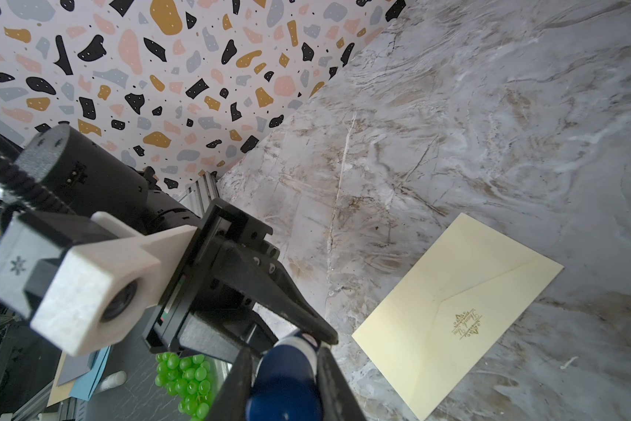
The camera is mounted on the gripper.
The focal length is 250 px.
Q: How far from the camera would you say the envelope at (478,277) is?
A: approx. 0.301 meters
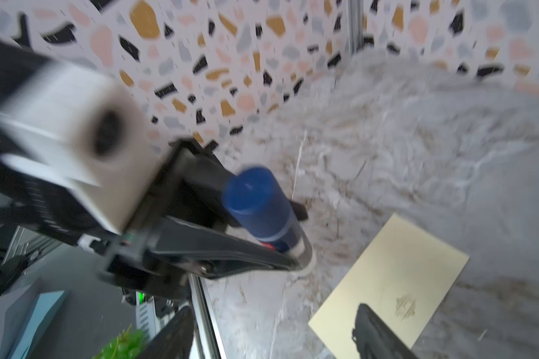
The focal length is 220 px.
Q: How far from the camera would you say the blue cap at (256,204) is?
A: approx. 0.091 meters
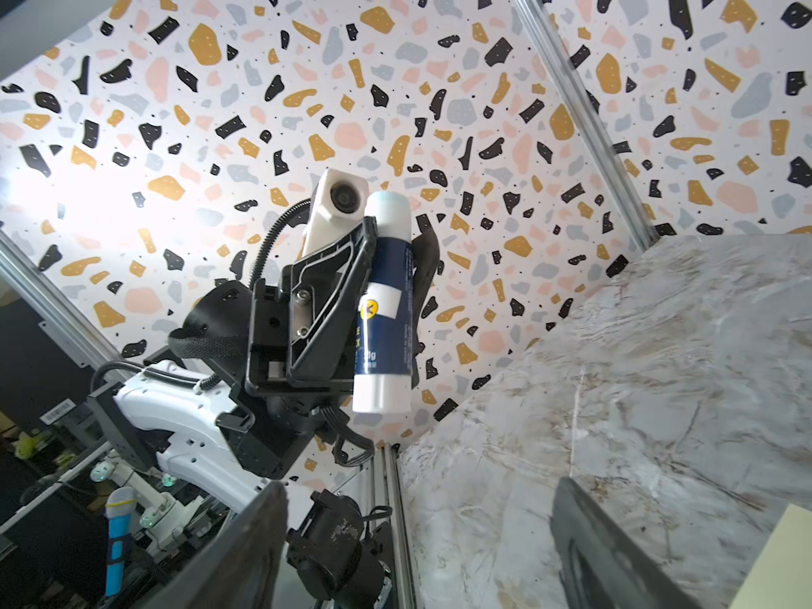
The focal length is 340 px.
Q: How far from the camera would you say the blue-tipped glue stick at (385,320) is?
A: approx. 0.145 meters
